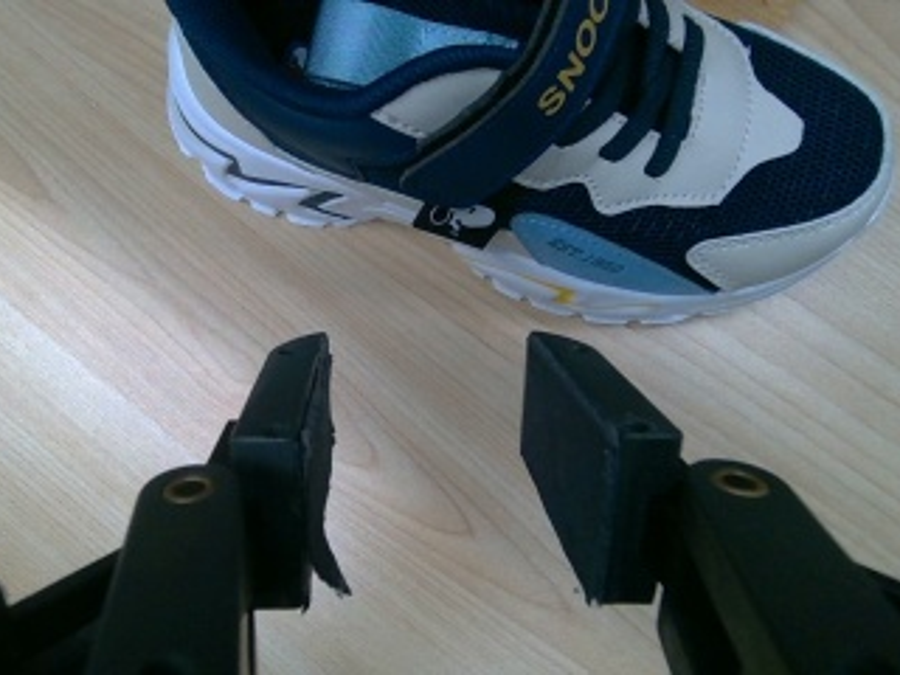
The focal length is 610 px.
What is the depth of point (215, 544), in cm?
6.1
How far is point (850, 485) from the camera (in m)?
0.20
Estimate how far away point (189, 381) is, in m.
0.22
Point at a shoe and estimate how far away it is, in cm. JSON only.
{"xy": [639, 156], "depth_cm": 15.7}
